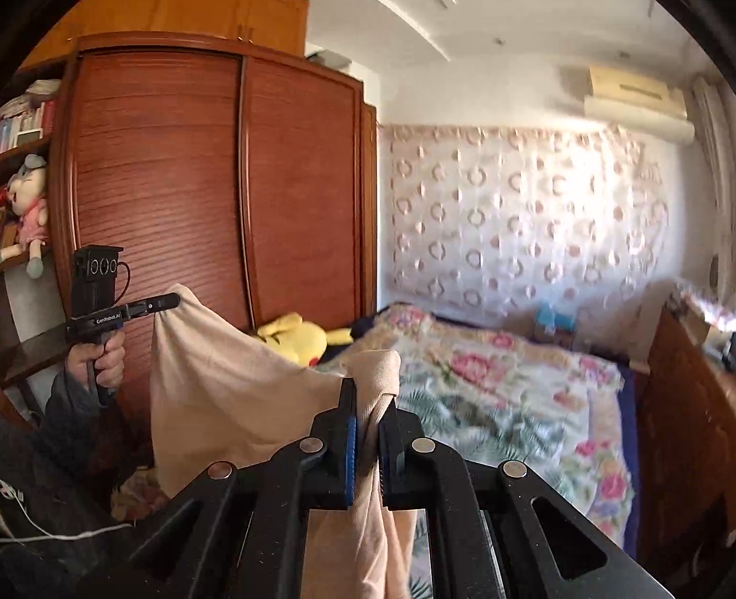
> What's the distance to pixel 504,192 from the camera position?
The depth is 132.8 cm.
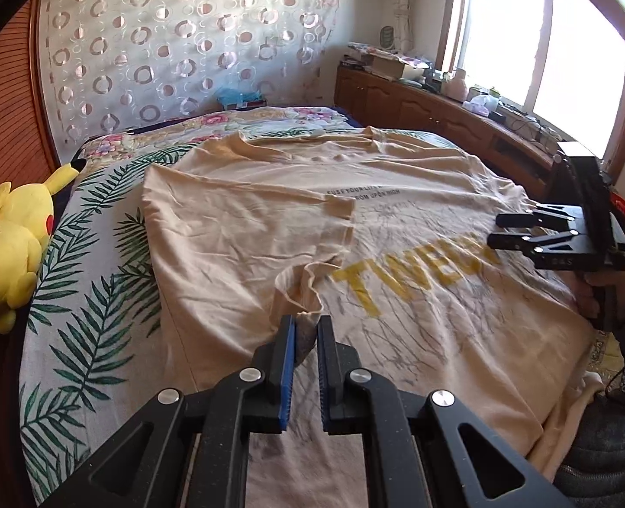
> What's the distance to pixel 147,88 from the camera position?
The depth is 131.1 cm.
